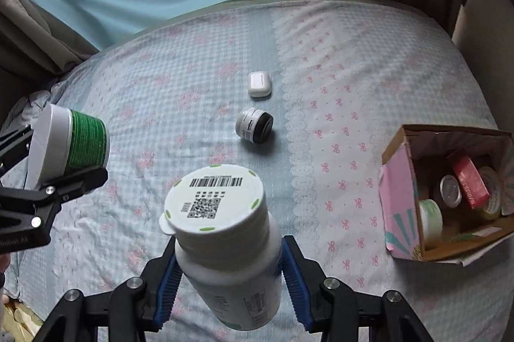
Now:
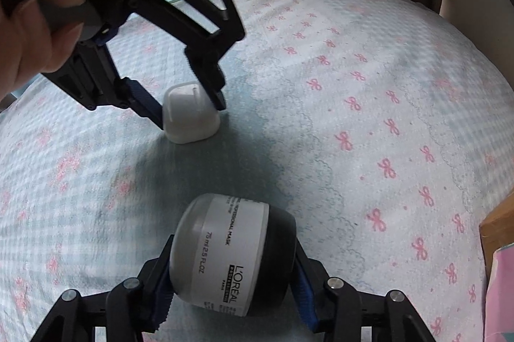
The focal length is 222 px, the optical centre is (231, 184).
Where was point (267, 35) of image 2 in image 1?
[296, 47]
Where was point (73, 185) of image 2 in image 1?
[194, 107]
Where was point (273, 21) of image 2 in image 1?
[302, 36]
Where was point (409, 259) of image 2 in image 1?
[329, 151]
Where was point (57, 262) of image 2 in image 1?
[182, 139]
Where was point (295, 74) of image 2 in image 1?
[302, 73]
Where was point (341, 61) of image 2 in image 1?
[328, 68]
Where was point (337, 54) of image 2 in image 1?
[328, 64]
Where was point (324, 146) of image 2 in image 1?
[304, 105]
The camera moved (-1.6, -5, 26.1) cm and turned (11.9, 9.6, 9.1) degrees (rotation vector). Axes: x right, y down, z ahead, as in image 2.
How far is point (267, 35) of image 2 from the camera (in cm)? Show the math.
Same point in image 1: (296, 47)
Lens distortion: too large to triangulate
Depth: about 21.5 cm
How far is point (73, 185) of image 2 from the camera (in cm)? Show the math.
Same point in image 1: (194, 107)
Lens distortion: too large to triangulate
Depth: about 17.1 cm
